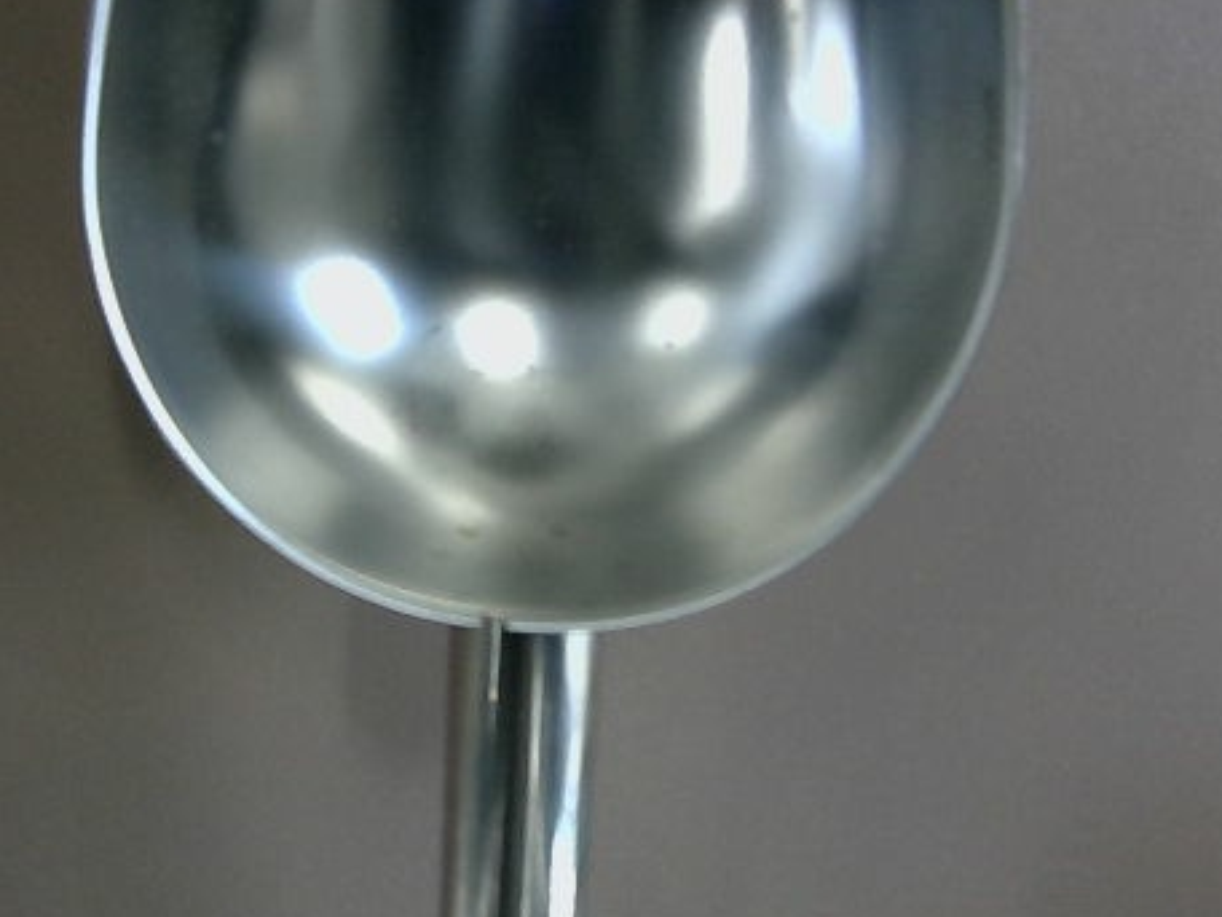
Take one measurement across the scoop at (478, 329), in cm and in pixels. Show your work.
Physical size ~ 9.9 cm
Opposite edges: (113, 329), (976, 329)
Apparent size = 976 - 113 = 863 px
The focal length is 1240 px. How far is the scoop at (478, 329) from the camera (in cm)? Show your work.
Distance from the camera = focal length * physical size / apparent size = 1240 * 9.9 / 863 = 14.2 cm
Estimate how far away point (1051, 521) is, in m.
0.196
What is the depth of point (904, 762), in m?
0.212
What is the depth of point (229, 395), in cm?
13.9
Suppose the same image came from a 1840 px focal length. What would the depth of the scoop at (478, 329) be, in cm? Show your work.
Distance from the camera = focal length * physical size / apparent size = 1840 * 9.9 / 863 = 21.1 cm
